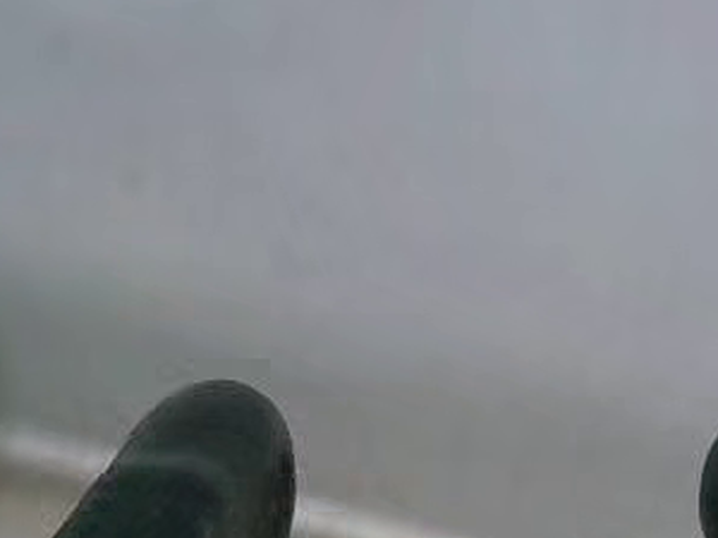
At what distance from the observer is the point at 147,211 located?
0.444m

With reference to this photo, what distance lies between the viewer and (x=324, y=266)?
436mm

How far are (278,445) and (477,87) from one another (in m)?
0.245

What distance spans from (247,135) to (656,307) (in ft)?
0.577

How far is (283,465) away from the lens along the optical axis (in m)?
0.098

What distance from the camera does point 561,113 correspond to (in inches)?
12.68

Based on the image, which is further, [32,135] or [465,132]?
[32,135]

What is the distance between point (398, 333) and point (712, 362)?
145mm

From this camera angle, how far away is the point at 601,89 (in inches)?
12.19

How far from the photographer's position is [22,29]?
372 mm

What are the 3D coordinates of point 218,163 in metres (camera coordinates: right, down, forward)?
(-0.055, -0.042, 0.401)

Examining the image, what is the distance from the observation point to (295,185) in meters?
0.396

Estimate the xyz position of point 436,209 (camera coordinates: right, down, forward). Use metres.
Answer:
(0.031, -0.023, 0.381)

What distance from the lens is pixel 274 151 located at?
0.384m

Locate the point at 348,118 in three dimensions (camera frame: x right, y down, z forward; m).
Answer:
(-0.003, -0.054, 0.356)

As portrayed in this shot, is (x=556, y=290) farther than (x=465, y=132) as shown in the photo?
Yes

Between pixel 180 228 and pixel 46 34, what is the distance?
0.107m

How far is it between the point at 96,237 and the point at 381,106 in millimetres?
187

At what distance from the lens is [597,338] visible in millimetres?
416

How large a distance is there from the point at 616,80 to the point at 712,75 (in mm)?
29
